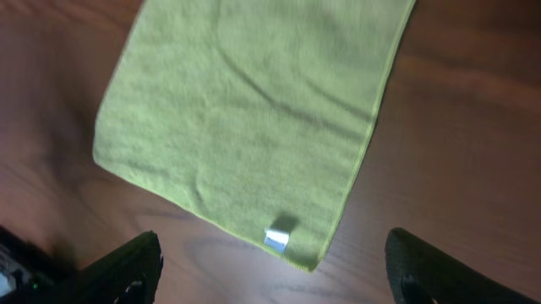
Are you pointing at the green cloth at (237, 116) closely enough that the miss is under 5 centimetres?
Yes.
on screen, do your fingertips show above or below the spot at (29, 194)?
Below.
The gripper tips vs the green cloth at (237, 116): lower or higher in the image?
Lower.
